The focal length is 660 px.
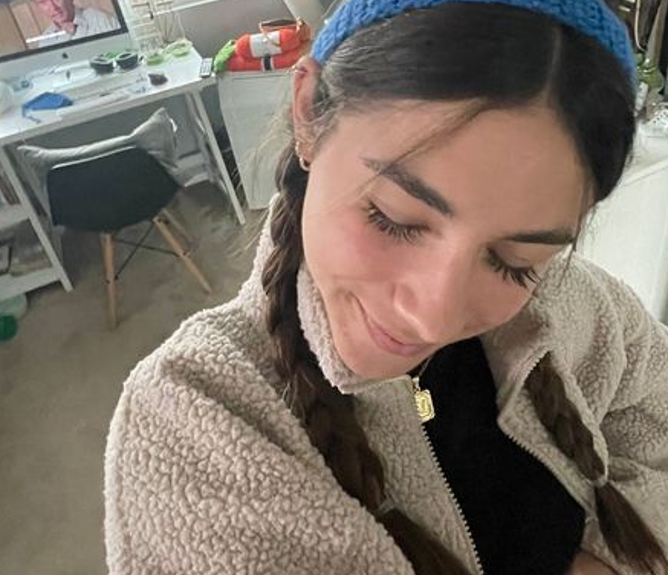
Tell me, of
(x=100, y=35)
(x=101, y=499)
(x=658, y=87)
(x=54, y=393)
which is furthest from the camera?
(x=100, y=35)

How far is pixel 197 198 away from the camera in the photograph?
10.2 feet

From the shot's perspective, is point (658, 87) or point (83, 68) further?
point (83, 68)

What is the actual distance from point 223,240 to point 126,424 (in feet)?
7.62

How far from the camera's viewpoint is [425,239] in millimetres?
476

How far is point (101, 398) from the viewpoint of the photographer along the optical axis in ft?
7.13

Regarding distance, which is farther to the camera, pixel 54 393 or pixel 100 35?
pixel 100 35

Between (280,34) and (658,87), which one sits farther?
(280,34)

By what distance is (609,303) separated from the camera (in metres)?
0.71

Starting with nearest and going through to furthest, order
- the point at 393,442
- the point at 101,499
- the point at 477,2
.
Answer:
the point at 477,2
the point at 393,442
the point at 101,499

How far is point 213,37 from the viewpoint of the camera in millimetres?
3132

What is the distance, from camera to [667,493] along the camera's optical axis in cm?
78

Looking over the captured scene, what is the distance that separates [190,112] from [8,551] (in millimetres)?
1928

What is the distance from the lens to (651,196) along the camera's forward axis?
1393 millimetres

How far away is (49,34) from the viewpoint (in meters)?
2.59

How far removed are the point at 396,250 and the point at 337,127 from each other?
0.34 feet

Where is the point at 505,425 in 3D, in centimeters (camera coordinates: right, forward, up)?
(17, 64, -14)

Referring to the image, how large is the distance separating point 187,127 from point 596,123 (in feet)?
9.74

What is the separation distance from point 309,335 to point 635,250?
1174 millimetres

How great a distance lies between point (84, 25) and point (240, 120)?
26.3 inches

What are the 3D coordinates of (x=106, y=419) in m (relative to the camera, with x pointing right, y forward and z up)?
(-0.69, 2.08, -0.40)

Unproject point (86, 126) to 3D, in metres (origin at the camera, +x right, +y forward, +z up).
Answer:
(-1.11, 3.08, 0.73)

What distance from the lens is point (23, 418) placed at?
2152 millimetres
